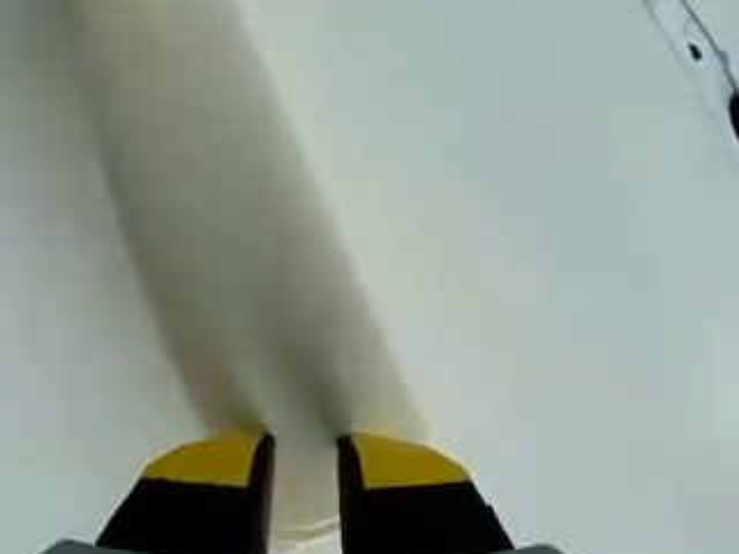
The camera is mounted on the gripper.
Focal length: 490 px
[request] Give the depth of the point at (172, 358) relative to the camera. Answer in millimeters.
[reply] 146 millimeters.
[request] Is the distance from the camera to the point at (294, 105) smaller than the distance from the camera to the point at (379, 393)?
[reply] Nope.
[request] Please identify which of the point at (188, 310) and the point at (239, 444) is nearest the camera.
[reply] The point at (239, 444).
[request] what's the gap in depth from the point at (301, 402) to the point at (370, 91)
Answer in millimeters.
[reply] 36 millimeters.
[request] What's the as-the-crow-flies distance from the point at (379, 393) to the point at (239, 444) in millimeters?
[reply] 50 millimeters.
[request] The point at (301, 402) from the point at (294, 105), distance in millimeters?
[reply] 99 millimeters.
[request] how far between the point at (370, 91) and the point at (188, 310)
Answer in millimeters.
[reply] 99 millimeters.
